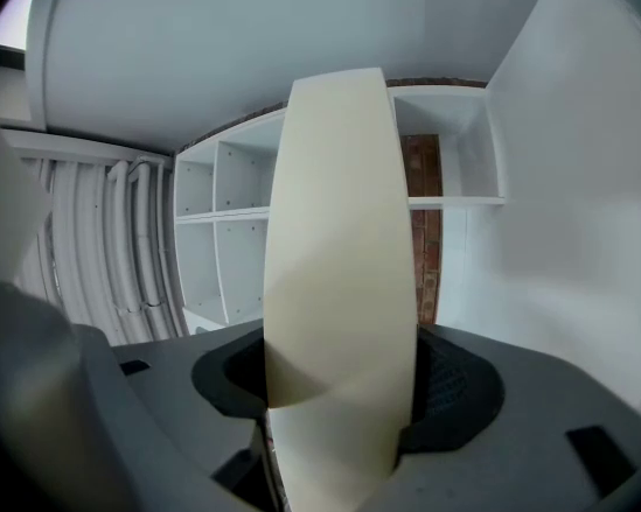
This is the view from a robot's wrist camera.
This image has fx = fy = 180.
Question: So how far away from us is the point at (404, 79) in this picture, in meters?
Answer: 0.51

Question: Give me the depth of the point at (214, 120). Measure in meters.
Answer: 0.85

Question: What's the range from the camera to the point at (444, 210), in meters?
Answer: 0.51

